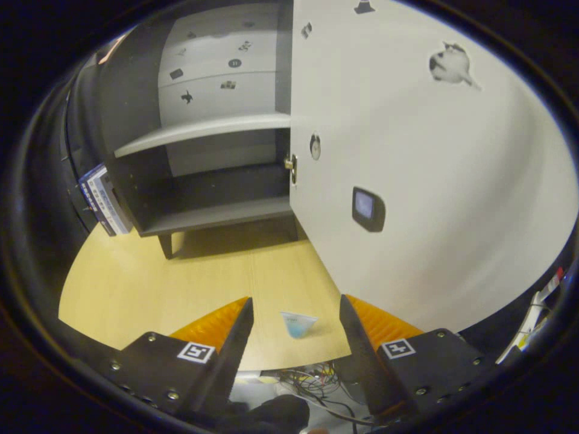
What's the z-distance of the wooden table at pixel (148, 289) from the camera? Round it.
I'd say 34 centimeters.
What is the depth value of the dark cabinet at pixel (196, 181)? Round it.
Looks like 56 centimeters.
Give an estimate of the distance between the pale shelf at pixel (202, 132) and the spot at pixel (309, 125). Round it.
Around 17 centimeters.
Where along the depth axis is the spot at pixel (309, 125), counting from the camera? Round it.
I'd say 24 centimeters.
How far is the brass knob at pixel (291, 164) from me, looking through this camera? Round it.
Approximately 35 centimeters.
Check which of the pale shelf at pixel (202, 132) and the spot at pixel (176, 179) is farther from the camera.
The spot at pixel (176, 179) is deeper.
